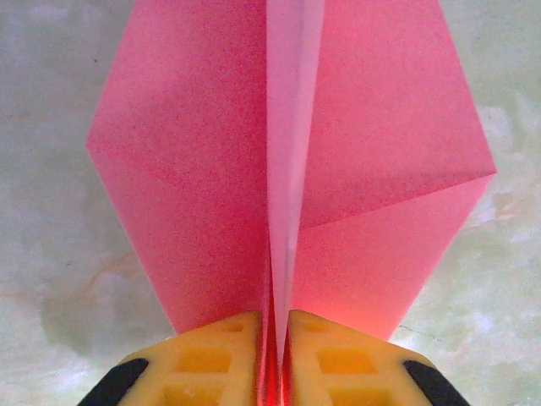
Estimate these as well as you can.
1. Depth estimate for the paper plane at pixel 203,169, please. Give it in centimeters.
The distance from the camera to the paper plane at pixel 203,169 comes out to 9.1 centimeters.
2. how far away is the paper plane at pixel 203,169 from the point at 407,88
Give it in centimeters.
The actual distance between the point at 407,88 and the paper plane at pixel 203,169 is close to 6.4 centimeters.
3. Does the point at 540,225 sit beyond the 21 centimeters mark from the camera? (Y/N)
N
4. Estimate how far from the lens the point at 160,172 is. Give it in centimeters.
The point at 160,172 has a depth from the camera of 9.0 centimeters.
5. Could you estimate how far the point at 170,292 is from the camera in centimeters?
The point at 170,292 lies at roughly 9.6 centimeters from the camera.
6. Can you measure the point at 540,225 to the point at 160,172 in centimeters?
Between the point at 540,225 and the point at 160,172, the distance is 12.5 centimeters.
